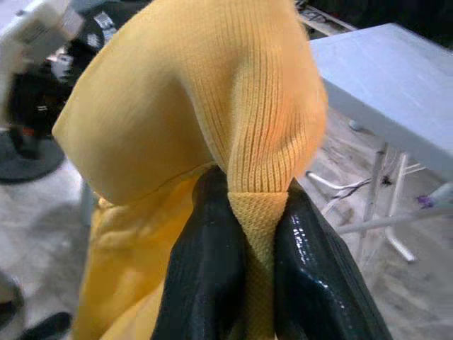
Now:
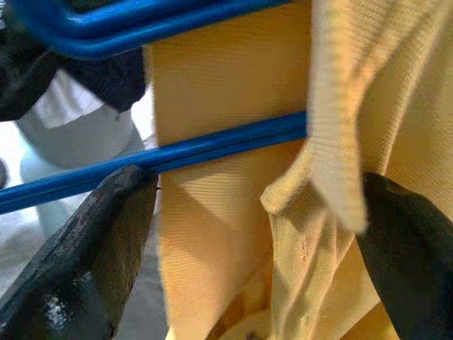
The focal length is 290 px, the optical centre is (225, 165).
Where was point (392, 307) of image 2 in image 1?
on the gripper
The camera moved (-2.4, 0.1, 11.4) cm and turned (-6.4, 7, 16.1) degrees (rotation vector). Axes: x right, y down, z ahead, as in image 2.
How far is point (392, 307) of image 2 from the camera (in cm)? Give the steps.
Same point in image 1: it moves with the camera, so can't triangulate
Depth ≈ 7.6 cm
